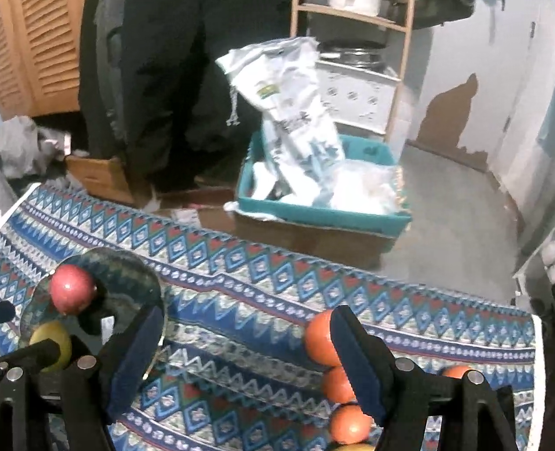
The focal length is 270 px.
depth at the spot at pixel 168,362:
26.0 cm
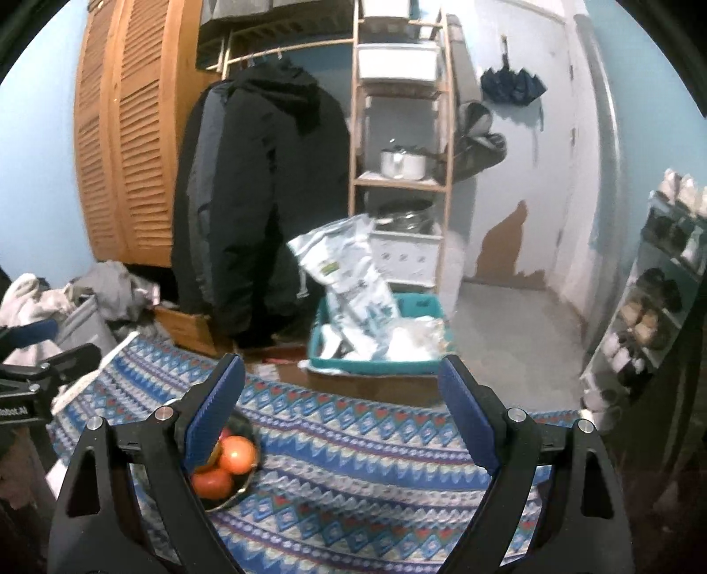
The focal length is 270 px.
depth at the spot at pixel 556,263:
141.0 cm
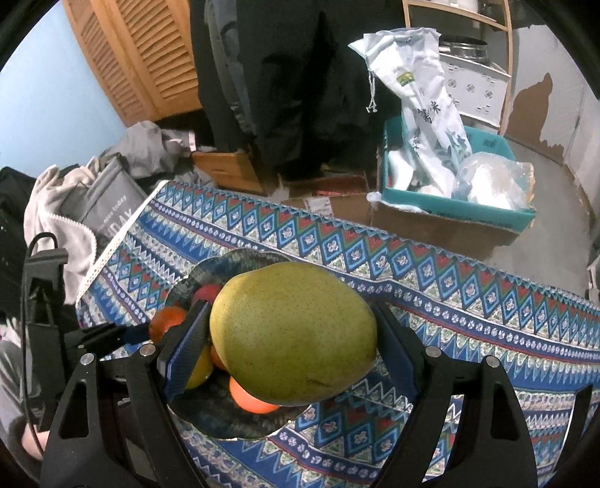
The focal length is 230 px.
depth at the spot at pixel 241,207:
39.3 cm
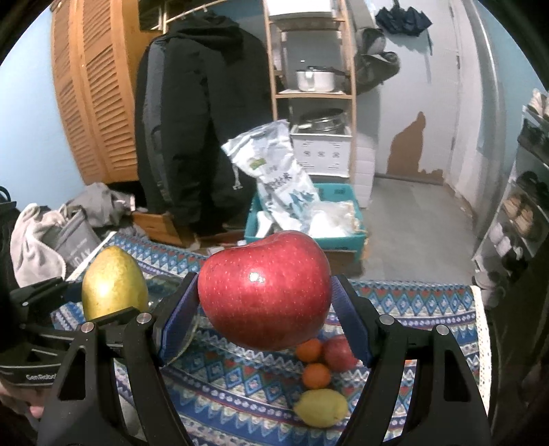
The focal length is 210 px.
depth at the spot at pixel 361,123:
89.0 cm
